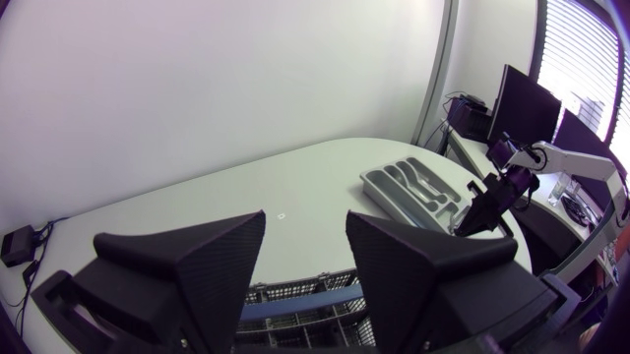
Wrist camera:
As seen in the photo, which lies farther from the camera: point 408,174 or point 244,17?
point 408,174

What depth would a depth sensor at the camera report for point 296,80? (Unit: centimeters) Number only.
71.2

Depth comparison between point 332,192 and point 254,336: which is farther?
point 332,192

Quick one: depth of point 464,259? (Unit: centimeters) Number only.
3.8

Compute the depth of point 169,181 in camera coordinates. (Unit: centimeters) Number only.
61.5

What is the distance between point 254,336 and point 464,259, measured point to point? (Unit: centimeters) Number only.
33.1

